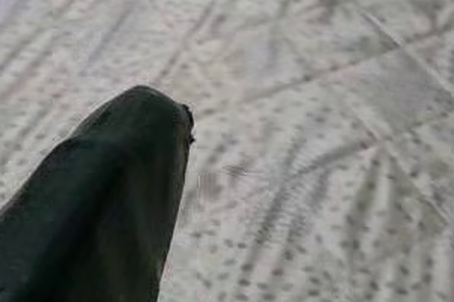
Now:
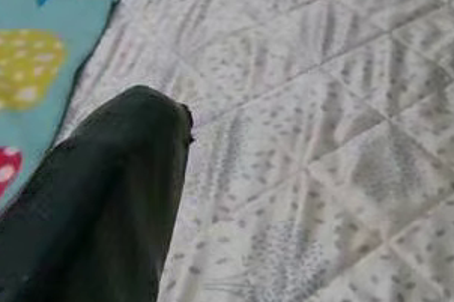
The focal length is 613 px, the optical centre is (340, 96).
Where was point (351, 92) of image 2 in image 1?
out of view
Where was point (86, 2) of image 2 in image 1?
out of view
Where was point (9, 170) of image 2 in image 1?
out of view
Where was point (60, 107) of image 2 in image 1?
out of view
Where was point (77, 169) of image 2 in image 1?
on the gripper
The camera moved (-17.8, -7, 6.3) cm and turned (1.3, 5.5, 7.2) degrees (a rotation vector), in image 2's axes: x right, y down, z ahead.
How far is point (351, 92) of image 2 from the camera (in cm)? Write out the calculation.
In image 1: out of view, so can't triangulate
Estimated depth ≈ 58.1 cm
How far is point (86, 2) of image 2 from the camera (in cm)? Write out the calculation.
In image 1: out of view, so can't triangulate
Estimated depth ≈ 66.1 cm
